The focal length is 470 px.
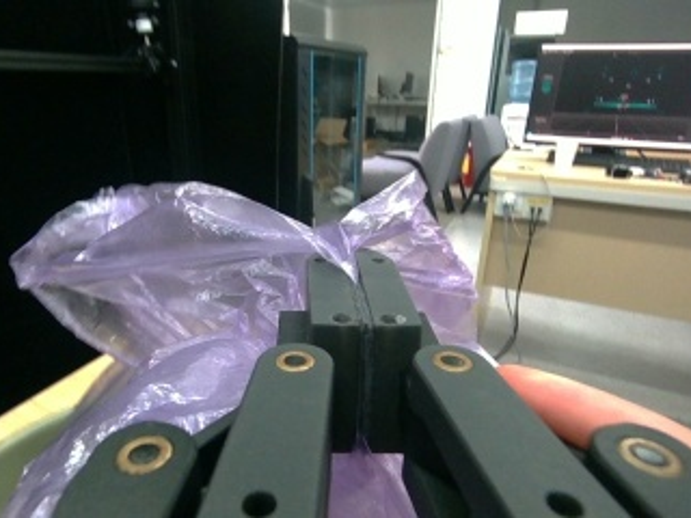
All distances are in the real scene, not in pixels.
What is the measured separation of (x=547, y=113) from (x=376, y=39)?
3.861 m

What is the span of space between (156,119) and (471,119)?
8.764 ft

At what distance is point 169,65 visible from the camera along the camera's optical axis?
1362 mm

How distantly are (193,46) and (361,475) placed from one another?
1.549m

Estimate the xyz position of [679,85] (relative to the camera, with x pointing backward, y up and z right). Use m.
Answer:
(-1.653, 0.581, 1.110)

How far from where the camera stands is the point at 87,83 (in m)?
1.224

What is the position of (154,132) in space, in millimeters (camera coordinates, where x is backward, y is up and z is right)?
(-1440, 400, -606)

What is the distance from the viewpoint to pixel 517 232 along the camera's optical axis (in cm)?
160.6

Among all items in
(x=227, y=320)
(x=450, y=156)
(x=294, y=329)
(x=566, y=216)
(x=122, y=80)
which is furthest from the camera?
(x=450, y=156)

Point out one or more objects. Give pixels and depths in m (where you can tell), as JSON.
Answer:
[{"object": "monitor", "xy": [635, 91], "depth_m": 1.696}, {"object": "purple film", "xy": [178, 268]}]

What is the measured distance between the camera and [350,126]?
196.8 centimetres

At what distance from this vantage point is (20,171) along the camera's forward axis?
1.133 metres

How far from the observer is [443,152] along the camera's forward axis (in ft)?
11.285

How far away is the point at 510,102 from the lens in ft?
13.800

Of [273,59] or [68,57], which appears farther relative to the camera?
[273,59]

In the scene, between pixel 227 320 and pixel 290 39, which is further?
pixel 290 39

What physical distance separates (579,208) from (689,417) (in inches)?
32.17

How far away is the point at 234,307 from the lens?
0.495 feet
